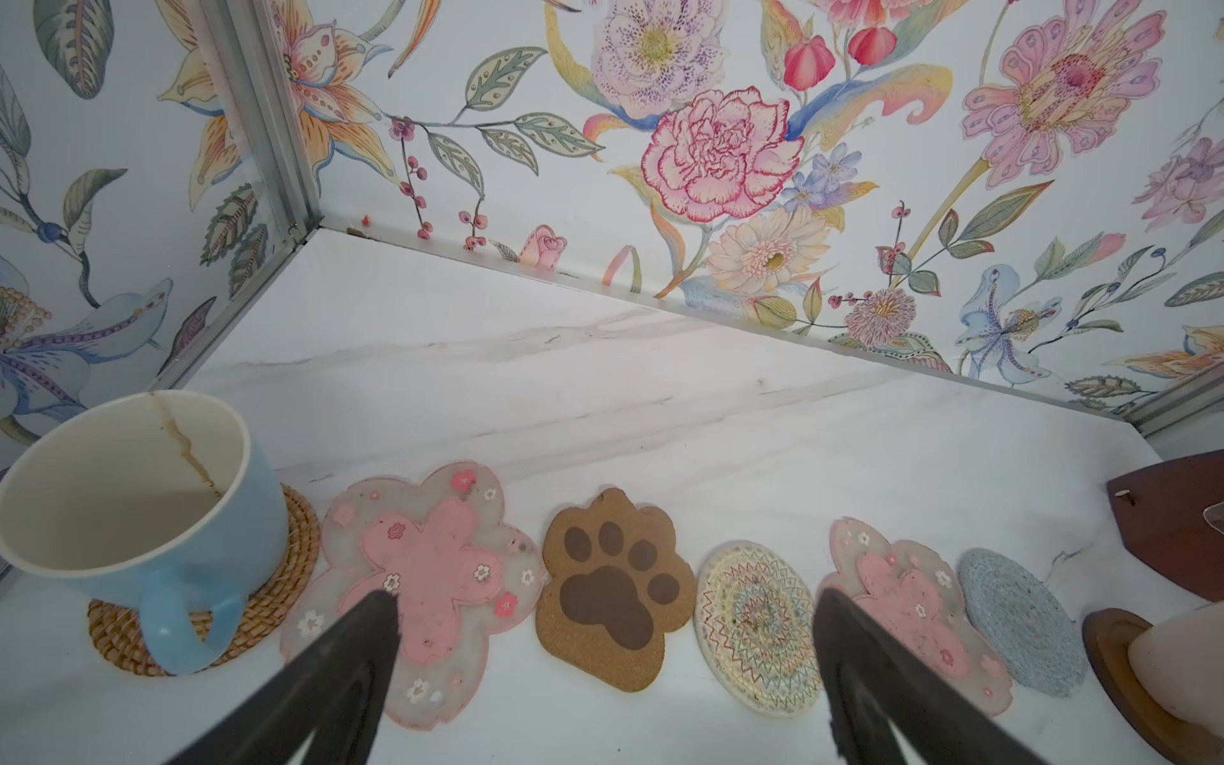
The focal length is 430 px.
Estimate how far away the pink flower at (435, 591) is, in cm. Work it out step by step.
True size: about 13.9 cm
Edge pixels: (322, 526), (504, 630)
Apparent size = sqrt((504 - 322)^2 + (630 - 526)^2) = 210 px
Depth = focal length * true size / apparent size = 430 * 13.9 / 210 = 28.5 cm
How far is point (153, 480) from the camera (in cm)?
23.3
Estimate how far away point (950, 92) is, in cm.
39.9
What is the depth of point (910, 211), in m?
0.478
